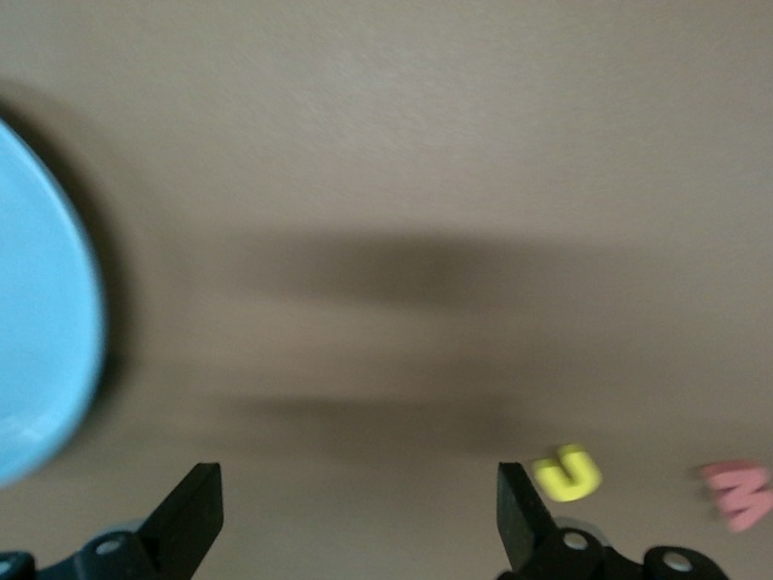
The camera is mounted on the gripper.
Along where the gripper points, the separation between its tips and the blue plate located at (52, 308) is 0.051 m.
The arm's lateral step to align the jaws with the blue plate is 0.144 m left.
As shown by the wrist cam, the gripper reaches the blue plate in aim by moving up.
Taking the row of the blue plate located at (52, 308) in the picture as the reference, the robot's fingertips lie below it.
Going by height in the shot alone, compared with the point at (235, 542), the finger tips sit higher.
